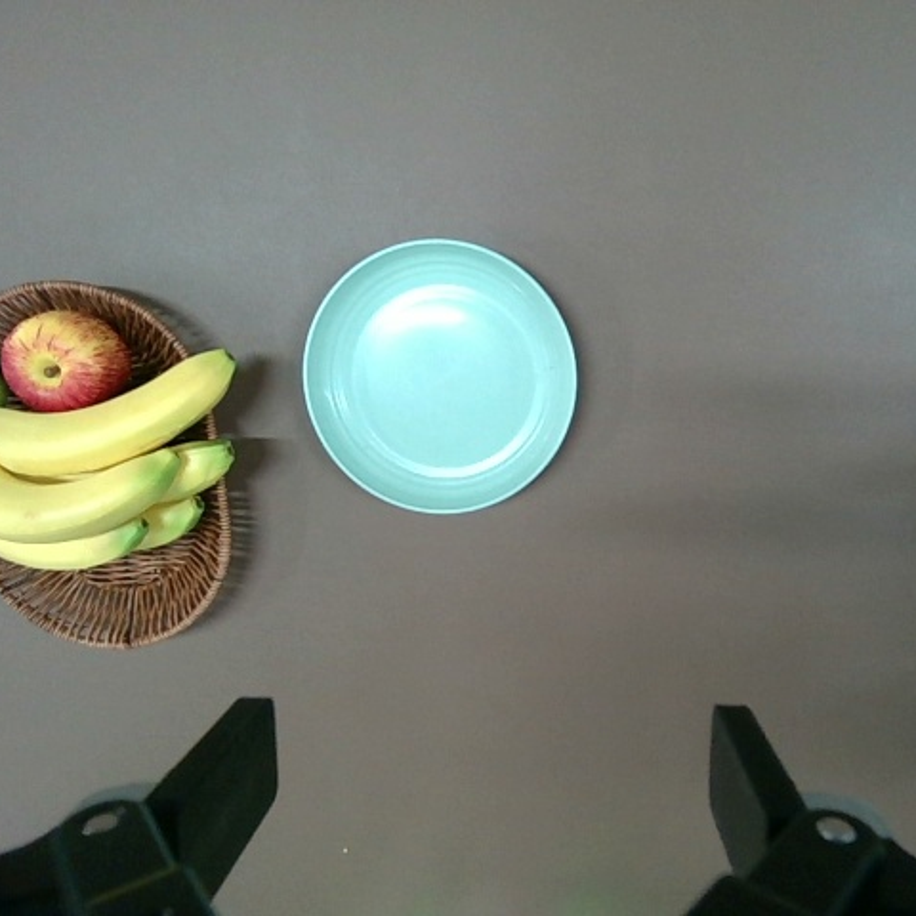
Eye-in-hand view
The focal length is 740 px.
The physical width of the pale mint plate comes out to 19.7 centimeters.
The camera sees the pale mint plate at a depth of 55.3 centimeters.
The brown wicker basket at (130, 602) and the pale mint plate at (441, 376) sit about 31.1 centimeters from each other.
